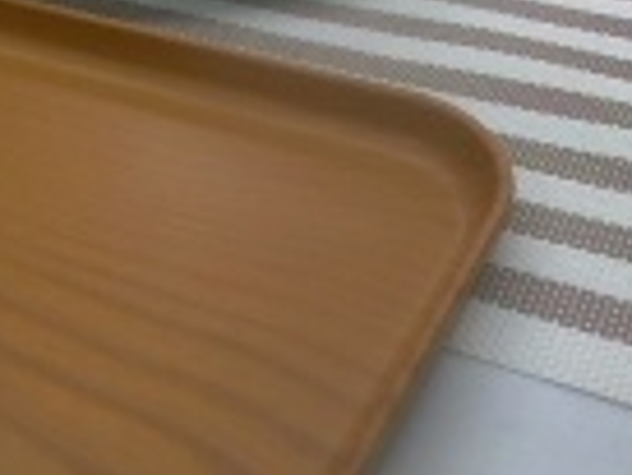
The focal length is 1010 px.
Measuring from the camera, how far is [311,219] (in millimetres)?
217

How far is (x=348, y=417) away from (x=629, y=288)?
0.217 feet

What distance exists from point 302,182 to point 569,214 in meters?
0.06

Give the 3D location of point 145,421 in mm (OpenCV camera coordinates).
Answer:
(-30, 33, 178)

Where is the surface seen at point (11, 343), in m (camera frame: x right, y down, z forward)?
(-0.059, 0.020, 0.192)

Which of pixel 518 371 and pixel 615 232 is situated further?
pixel 615 232

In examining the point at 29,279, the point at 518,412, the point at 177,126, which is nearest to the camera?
the point at 518,412

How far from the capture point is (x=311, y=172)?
0.23 meters

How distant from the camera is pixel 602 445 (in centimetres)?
17.6

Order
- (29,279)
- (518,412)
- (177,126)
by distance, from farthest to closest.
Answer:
(177,126) → (29,279) → (518,412)

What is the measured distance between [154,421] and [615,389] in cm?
8.3

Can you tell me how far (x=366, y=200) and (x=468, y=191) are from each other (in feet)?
0.07

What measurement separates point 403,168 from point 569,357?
0.06 meters

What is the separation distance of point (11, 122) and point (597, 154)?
142mm

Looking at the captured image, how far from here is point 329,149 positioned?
0.23m

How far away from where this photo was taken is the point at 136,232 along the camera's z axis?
215 mm

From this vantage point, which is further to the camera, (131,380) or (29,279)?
(29,279)

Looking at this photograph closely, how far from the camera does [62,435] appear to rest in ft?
0.58

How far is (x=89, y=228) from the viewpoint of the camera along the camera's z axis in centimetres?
21.6

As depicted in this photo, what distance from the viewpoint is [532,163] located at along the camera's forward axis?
0.23 meters

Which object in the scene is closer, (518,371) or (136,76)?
(518,371)

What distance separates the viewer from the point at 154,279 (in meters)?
0.20

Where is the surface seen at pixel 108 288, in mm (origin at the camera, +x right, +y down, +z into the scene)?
(-42, 10, 203)
